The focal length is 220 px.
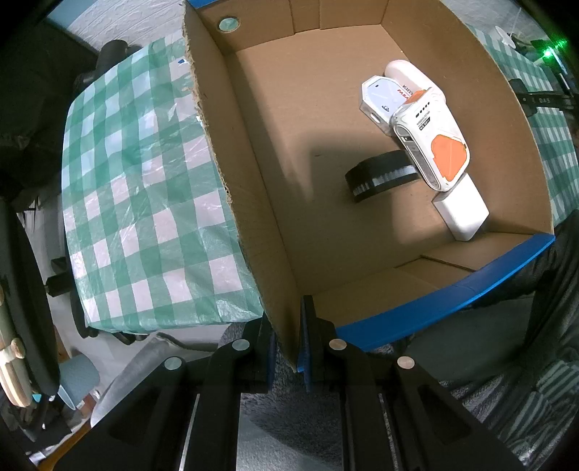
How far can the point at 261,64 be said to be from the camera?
0.19m

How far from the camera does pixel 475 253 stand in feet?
0.44

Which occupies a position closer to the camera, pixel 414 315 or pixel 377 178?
pixel 414 315

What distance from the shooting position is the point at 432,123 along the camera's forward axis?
139mm

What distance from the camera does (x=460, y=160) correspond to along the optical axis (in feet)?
0.50

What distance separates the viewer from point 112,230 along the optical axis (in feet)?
0.73

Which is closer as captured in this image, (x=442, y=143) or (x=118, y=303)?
(x=442, y=143)

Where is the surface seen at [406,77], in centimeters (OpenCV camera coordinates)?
(11.7, -16.2, 15.0)

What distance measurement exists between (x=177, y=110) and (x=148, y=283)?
20.6 centimetres

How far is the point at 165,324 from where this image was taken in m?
0.21

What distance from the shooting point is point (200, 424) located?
0.04m

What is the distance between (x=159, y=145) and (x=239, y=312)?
0.21 meters

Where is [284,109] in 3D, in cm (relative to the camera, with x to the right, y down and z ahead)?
(-0.3, -13.2, 19.3)

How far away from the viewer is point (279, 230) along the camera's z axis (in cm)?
19.8

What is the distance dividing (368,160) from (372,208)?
0.06 meters

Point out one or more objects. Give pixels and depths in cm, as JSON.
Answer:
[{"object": "white block", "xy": [461, 209], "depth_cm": 16.1}, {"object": "green checked tablecloth", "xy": [138, 188], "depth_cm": 21.7}, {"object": "black roll", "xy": [380, 175], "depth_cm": 14.4}, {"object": "cardboard box", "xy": [275, 180], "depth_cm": 19.7}, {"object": "pale flat pack", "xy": [380, 97], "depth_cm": 16.5}, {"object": "white oval case", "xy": [405, 74], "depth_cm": 14.8}]

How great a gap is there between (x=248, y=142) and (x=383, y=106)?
131mm

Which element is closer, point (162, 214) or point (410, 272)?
point (410, 272)
